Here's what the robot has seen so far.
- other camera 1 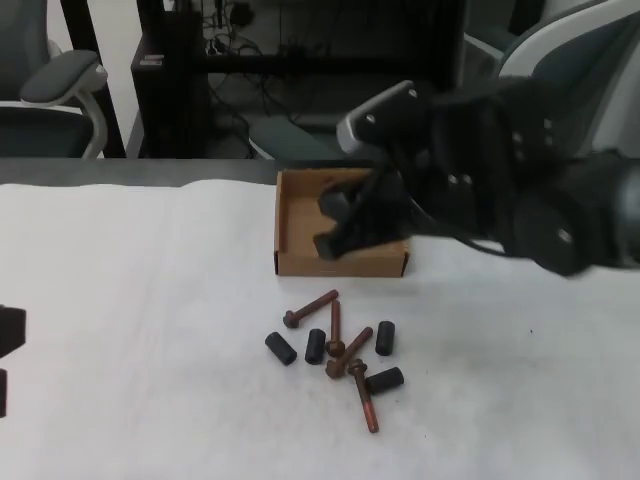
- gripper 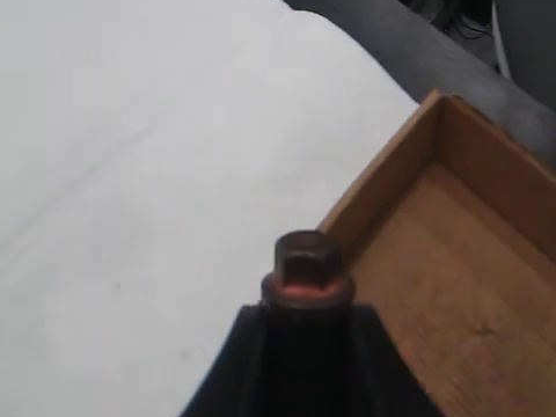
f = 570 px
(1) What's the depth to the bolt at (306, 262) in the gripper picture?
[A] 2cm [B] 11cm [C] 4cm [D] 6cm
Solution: B
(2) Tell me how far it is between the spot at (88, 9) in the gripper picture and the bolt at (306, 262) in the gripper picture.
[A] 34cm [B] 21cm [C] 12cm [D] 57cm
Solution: A
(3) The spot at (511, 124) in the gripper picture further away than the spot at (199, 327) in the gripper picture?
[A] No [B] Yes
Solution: B
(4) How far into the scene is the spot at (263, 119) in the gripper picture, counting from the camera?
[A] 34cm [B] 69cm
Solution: A
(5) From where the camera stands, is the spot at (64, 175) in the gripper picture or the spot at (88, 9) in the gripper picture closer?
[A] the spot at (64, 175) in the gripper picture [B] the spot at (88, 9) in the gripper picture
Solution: A
